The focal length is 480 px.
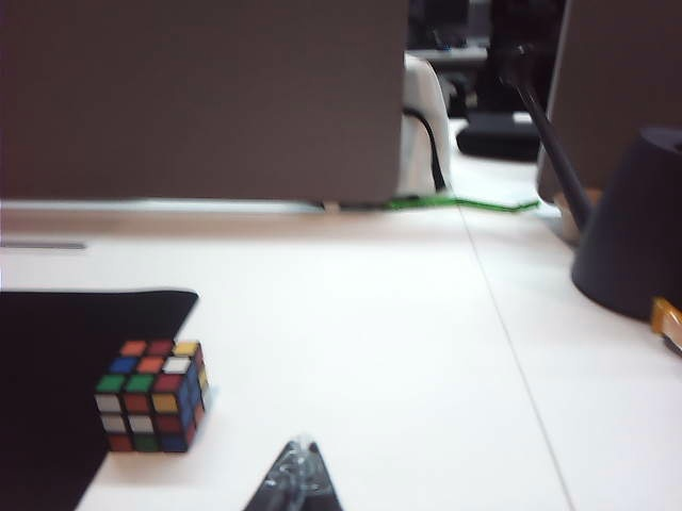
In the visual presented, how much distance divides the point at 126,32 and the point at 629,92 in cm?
66.6

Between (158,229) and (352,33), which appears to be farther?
(158,229)

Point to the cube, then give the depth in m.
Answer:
[152, 397], 0.325 m

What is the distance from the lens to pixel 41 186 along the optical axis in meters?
0.758

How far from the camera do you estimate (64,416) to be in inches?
14.87

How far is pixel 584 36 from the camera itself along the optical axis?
62.3cm

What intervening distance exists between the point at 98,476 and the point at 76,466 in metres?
0.019

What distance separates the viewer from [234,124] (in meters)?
0.696

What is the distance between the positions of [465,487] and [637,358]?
0.751 ft

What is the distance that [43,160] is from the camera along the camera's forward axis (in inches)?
29.02

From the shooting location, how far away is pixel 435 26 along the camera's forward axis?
329.9 cm

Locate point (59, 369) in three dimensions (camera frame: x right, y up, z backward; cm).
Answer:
(-25.3, -10.2, -42.7)

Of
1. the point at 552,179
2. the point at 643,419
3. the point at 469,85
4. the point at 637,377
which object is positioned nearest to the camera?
the point at 643,419

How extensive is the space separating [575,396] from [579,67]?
45.0 centimetres

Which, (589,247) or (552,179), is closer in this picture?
(589,247)

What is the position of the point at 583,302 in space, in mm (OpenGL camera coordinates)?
(256, -53, -527)

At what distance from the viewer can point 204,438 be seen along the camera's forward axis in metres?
0.362

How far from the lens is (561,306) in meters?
0.521
